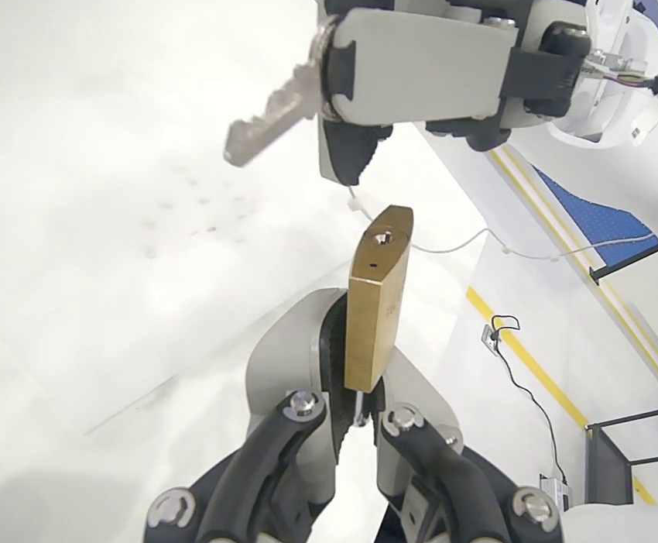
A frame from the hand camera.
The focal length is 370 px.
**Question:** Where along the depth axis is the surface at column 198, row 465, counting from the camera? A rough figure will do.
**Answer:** 0.2 m

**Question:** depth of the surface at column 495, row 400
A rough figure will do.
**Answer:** 1.6 m

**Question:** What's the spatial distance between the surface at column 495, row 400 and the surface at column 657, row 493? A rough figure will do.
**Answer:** 2.0 m

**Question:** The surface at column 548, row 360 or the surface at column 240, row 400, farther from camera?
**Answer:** The surface at column 548, row 360

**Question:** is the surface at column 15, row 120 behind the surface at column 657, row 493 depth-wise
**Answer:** No

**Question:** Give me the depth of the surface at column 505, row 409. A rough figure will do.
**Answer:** 1.6 m

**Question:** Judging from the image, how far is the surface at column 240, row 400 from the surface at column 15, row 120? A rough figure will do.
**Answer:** 0.2 m

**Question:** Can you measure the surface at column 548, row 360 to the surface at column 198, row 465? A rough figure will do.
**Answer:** 2.3 m

